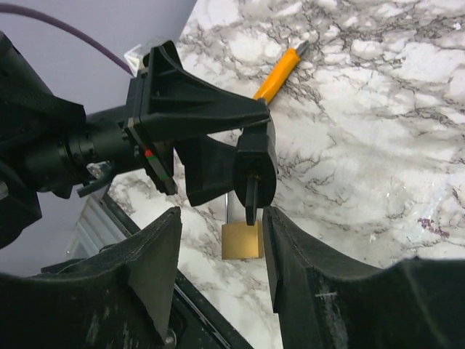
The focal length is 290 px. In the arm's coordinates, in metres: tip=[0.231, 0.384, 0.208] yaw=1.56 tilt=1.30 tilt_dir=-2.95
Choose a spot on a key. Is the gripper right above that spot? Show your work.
Key: at (251, 198)
Spot straight below the gripper: (340, 247)
Gap right in the image: about -0.006 m
Gap up in the image: about 0.018 m
Image right, in the arm's axes = (cos(yaw), sin(yaw)) = (cos(1.56), sin(1.56)) = (0.011, 1.000)
Image up, in the arm's axes = (-sin(yaw), cos(yaw)) = (-1.000, 0.011)
Move = gap right * image right + gap up * image up = -0.006 * (0.011, 1.000) + 0.018 * (-1.000, 0.011) = (-0.018, -0.006) m
Target = tip + move = (0.231, 0.384) + (-0.018, -0.006) = (0.213, 0.378) m
Distance to move = sqrt((-0.018)^2 + (-0.006)^2) = 0.019 m
Lined up (within 0.02 m)? 0.019 < 0.02, so yes
